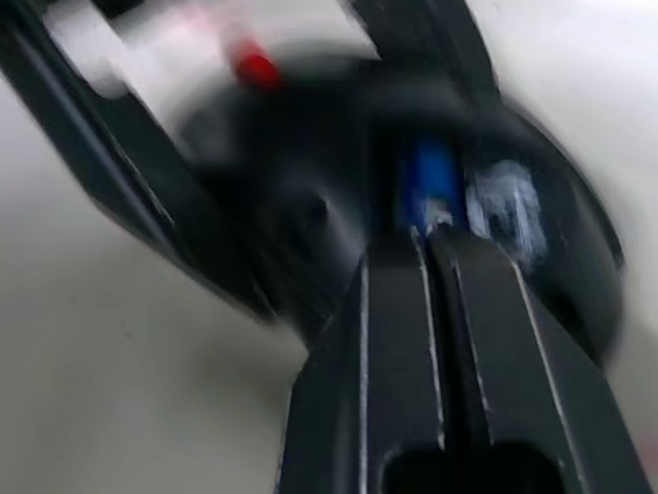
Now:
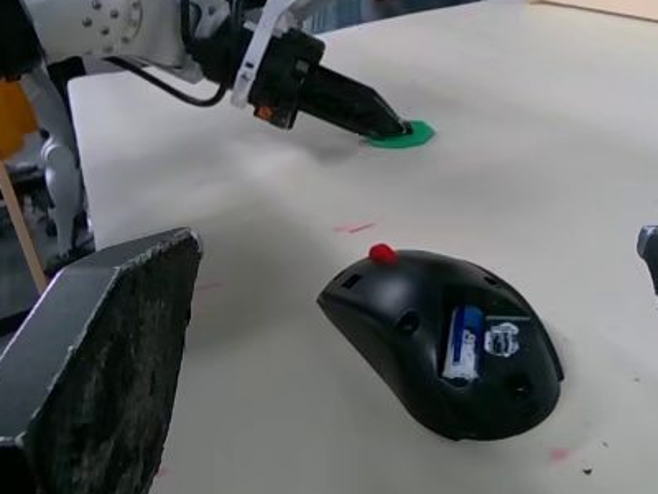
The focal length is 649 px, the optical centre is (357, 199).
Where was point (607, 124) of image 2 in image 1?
out of view
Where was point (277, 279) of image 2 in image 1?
hidden
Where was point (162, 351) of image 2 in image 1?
on the gripper
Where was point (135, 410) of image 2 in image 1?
on the gripper
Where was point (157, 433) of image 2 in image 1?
on the gripper
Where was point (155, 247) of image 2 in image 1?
on the gripper
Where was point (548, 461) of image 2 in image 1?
hidden
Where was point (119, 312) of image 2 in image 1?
on the gripper
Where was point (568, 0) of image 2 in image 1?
out of view
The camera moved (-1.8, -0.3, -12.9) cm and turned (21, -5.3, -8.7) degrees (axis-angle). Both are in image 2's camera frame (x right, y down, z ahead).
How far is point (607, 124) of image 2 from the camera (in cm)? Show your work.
In image 1: out of view, so can't triangulate
Depth by eye ≈ 44.6 cm
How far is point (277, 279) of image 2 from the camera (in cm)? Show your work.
In image 1: hidden, so can't triangulate
Depth by eye ≈ 31.3 cm
